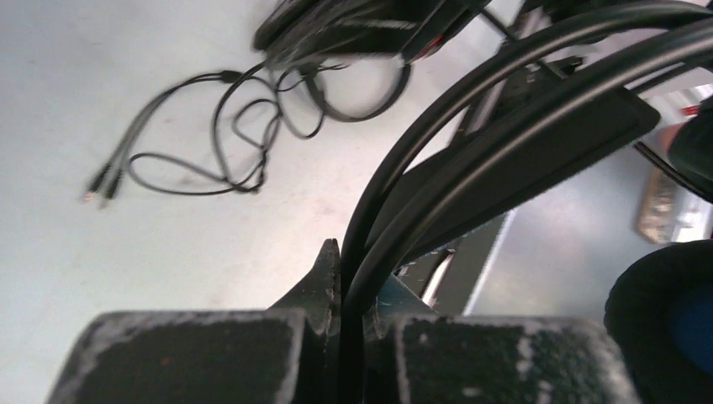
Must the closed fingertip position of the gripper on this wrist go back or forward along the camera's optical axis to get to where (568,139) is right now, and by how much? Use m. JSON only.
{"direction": "back", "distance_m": 0.070}

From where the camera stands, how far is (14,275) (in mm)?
355

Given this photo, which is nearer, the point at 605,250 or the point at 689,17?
the point at 689,17

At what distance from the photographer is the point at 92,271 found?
378 millimetres

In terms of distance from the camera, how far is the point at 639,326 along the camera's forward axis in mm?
160

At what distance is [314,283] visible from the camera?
95 millimetres

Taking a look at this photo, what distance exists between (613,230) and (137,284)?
0.75 metres

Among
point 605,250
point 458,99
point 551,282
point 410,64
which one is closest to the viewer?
point 458,99

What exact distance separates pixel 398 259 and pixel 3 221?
45.2 cm

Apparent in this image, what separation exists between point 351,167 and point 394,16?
32.5 centimetres

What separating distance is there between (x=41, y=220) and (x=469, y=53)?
23.40 inches

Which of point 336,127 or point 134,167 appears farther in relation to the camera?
point 336,127

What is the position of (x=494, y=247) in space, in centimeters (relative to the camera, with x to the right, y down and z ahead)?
(20.8, 6.8, 55.2)

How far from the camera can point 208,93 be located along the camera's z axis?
16.90 inches

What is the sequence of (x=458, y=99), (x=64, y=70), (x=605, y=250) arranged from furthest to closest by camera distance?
(x=605, y=250), (x=64, y=70), (x=458, y=99)

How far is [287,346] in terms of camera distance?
0.04 m

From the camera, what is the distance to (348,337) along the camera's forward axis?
8.5 cm

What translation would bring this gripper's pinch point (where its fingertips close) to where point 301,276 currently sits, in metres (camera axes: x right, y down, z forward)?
(-0.070, 0.075, 0.306)

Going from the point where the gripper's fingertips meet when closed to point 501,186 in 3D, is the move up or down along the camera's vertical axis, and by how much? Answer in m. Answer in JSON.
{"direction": "up", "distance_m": 0.021}

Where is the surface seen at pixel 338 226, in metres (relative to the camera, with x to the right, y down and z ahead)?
(-0.027, 0.032, 0.476)

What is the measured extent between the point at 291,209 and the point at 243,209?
0.06 meters

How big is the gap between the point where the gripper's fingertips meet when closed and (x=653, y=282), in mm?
145

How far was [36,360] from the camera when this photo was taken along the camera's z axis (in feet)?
1.17

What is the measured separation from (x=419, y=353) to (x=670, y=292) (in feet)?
0.62

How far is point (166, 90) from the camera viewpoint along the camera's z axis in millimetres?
413

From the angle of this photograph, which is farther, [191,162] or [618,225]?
[618,225]

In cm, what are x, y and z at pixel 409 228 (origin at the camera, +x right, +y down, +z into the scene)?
(1.1, 0.6, 7.9)
